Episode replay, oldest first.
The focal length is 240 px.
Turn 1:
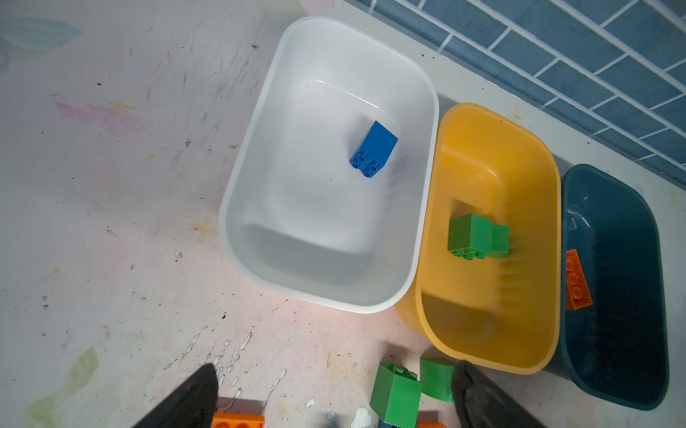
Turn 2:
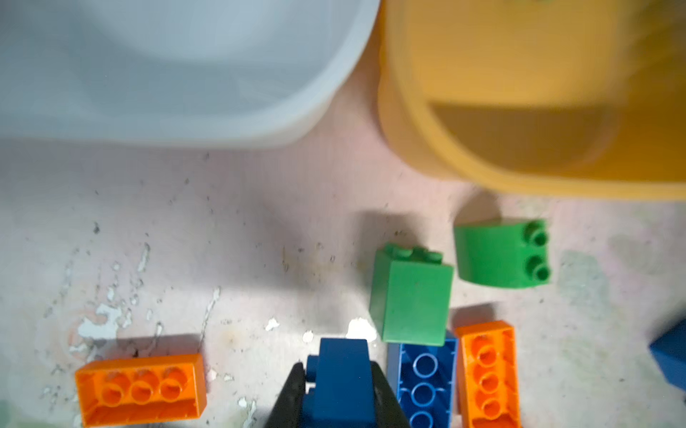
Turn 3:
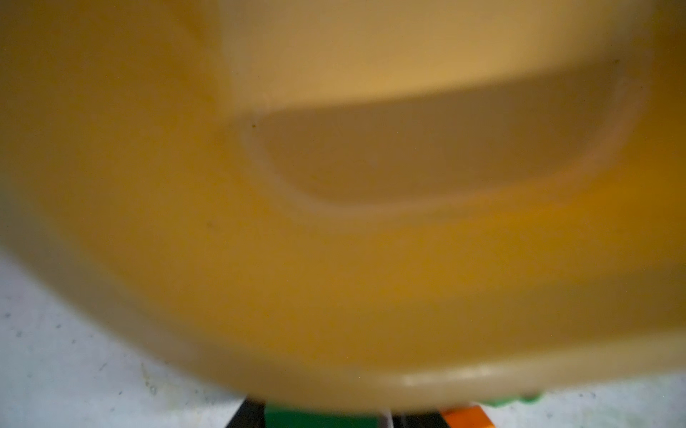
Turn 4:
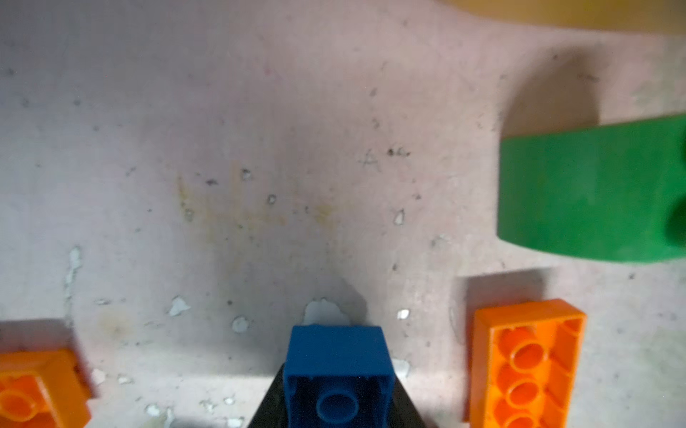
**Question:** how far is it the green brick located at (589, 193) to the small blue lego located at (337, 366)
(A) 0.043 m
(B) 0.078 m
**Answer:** (B) 0.078 m

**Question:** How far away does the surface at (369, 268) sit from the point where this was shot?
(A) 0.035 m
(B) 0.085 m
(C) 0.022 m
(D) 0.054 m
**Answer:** (B) 0.085 m

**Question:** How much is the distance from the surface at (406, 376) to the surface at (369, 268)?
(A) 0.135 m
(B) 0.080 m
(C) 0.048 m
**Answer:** (C) 0.048 m

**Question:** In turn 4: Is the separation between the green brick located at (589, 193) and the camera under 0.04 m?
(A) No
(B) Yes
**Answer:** (A) No

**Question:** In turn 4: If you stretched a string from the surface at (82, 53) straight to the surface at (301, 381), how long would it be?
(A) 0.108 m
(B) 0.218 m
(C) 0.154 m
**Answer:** (A) 0.108 m

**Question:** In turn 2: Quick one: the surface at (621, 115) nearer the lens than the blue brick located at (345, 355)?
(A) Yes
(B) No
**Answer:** (B) No

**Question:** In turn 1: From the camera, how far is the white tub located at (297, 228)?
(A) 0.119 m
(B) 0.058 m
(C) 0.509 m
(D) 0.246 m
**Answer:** (D) 0.246 m

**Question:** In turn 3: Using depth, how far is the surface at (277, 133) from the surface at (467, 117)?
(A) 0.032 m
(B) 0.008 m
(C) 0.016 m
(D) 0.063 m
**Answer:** (D) 0.063 m

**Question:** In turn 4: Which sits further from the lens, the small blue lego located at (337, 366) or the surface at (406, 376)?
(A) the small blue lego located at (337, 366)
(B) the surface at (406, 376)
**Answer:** (B) the surface at (406, 376)

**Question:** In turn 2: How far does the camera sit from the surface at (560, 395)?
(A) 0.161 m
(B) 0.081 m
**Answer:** (A) 0.161 m

